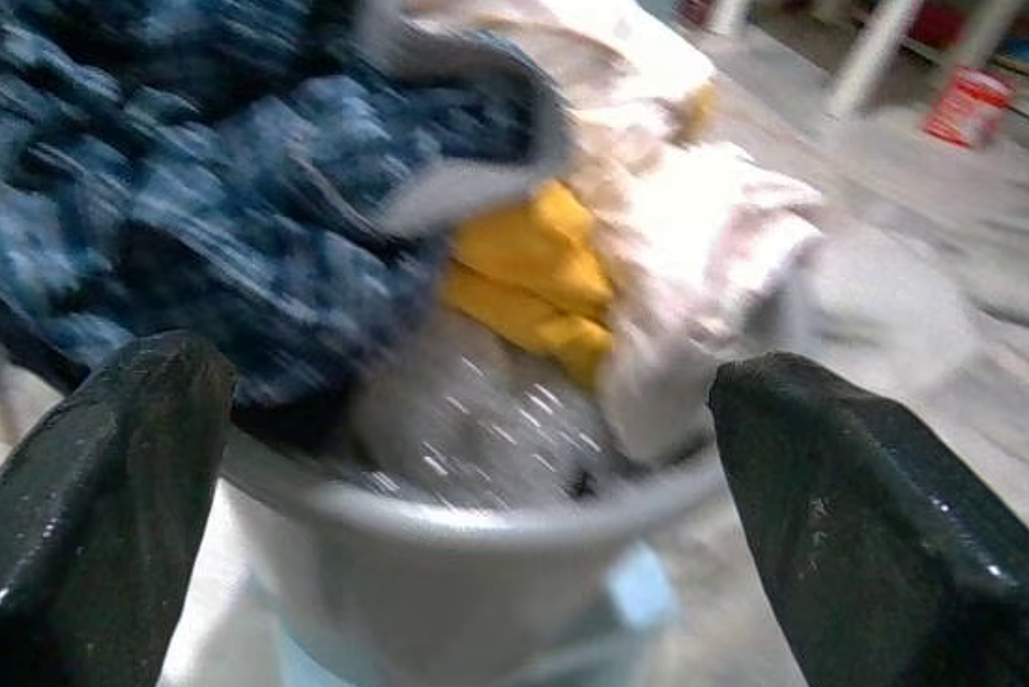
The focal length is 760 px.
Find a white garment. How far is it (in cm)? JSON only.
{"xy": [700, 231], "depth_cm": 35.7}
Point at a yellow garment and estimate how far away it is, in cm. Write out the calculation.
Position in the image: (526, 274)
Edges: (507, 337), (584, 209)
Size in the image = sqrt((584 - 507)^2 + (337 - 209)^2) = 149 px
Actual size: about 6.5 cm
Distance = focal length * actual size / size in the image = 760 * 6.5 / 149 = 33.2 cm
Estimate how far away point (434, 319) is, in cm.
29.4
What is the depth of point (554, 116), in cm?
27.5
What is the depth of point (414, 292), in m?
0.261
